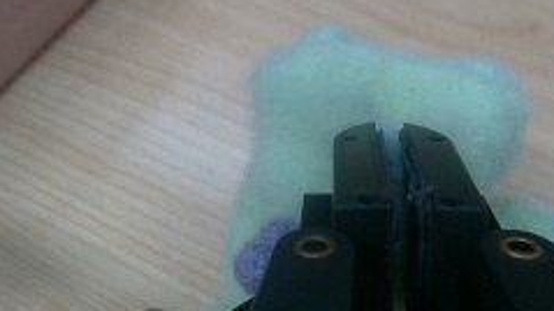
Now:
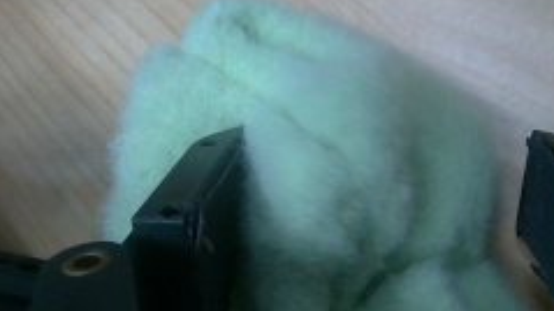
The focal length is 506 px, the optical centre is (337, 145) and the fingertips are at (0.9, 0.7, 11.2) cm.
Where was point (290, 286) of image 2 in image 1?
[420, 240]
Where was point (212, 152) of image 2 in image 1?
[369, 173]
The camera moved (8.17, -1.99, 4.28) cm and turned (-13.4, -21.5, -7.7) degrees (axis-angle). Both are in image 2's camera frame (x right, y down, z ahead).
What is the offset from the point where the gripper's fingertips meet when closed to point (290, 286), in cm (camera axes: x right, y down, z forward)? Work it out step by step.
Same point in image 1: (420, 240)
Lens distortion: small
With the camera's turn undone = (420, 240) rotated by (13.4, 21.5, 7.7) degrees = (627, 150)
Parallax in x = 627 - 290 = 337 px
Pixels from centre = 627 - 337 = 290 px
Depth = (focal length · move right - pixels from centre · move ahead) / parallax = (506 · 8.17 - 290 · 4.28) / 337 = (4134.02 - 1241.2) / 337 = 2892.82 / 337 = 8.6 cm
Right of the camera = (x - centre x) · depth / focal length = (290 - 337) · 8.6 / 506 = -0.8 cm
Down from the camera = (y - centre y) · depth / focal length = (286 - 145) · 8.6 / 506 = 2.4 cm
Offset = (right, down, depth) - fingertips = (-0.8, 2.4, 8.6) - (0.9, 0.7, 11.2) = (-1.7, 1.7, -2.6) cm
Would the fingertips close on that exact spot? maybe
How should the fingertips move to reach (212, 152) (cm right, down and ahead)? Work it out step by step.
Same point in image 1: (369, 173)
Lens distortion: small
With the camera's turn undone = (369, 173) rotated by (13.4, 21.5, 7.7) degrees = (580, 68)
Parallax in x = 580 - 212 = 368 px
Pixels from centre = 580 - 337 = 243 px
Depth = (focal length · move right - pixels from centre · move ahead) / parallax = (506 · 8.17 - 243 · 4.28) / 368 = (4134.02 - 1040.04) / 368 = 3093.98 / 368 = 8.4 cm
Right of the camera = (x - centre x) · depth / focal length = (212 - 337) · 8.4 / 506 = -2.1 cm
Down from the camera = (y - centre y) · depth / focal length = (152 - 145) · 8.4 / 506 = 0.1 cm
Offset = (right, down, depth) - fingertips = (-2.1, 0.1, 8.4) - (0.9, 0.7, 11.2) = (-3.0, -0.6, -2.8) cm
Would the fingertips close on that exact spot? maybe
